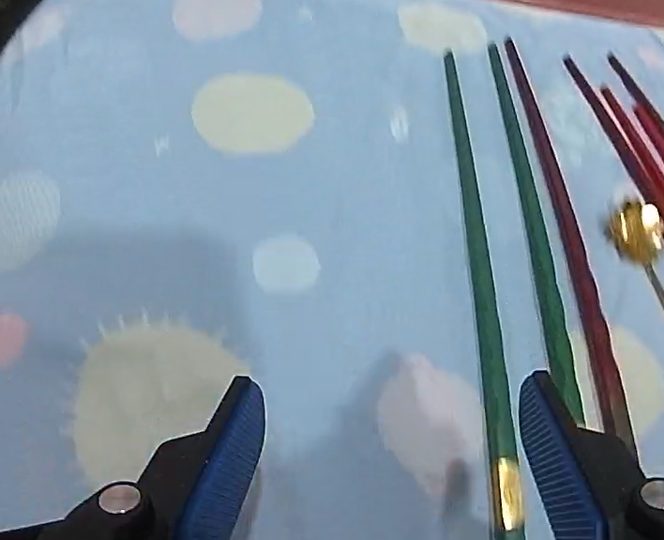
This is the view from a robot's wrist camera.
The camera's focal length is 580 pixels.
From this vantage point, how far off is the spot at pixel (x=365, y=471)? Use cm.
I'd estimate 16.3 centimetres.

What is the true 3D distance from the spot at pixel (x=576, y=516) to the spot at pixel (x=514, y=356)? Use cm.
They're about 10.7 centimetres apart.

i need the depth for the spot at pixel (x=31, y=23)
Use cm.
Somewhere near 28.5 centimetres.

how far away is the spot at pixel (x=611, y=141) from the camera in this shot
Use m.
The depth is 0.244 metres.

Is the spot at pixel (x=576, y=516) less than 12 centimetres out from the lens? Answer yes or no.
Yes.

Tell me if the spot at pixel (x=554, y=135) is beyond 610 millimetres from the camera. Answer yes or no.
No.

